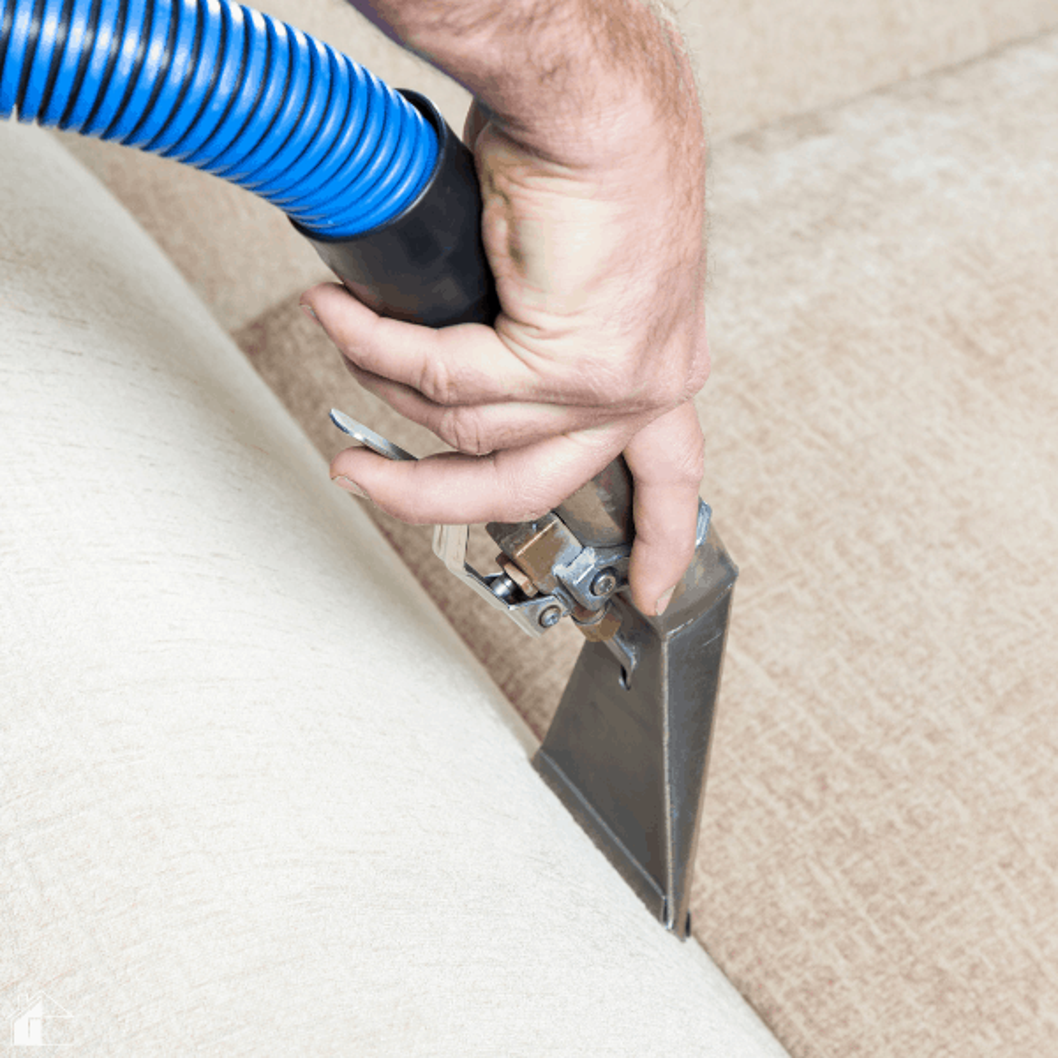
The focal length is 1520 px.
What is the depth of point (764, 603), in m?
0.578
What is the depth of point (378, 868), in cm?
34.0
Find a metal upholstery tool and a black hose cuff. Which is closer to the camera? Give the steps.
Metal upholstery tool: at (573, 572), depth ~ 44.0 cm
Black hose cuff: at (424, 245), depth ~ 35.1 cm
Comparison: 35.1 < 44.0
Closer to the camera: black hose cuff
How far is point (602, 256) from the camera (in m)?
0.345
